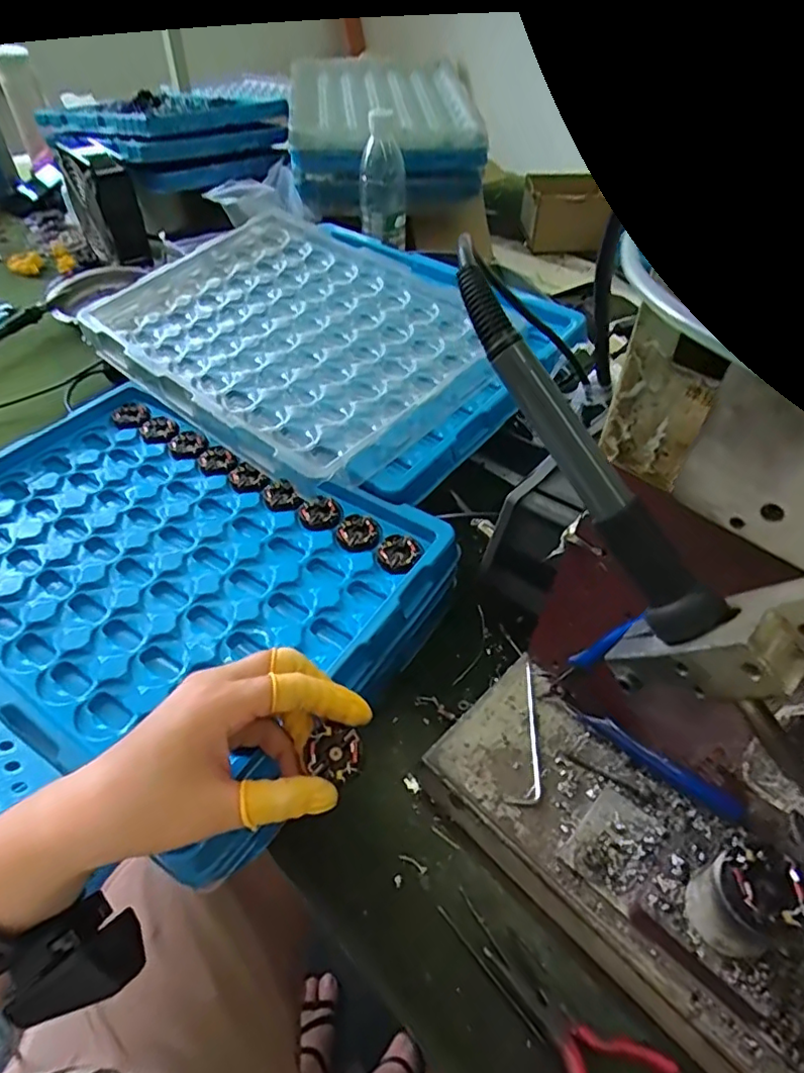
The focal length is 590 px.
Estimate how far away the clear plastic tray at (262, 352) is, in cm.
57.1
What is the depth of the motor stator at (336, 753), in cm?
29.9
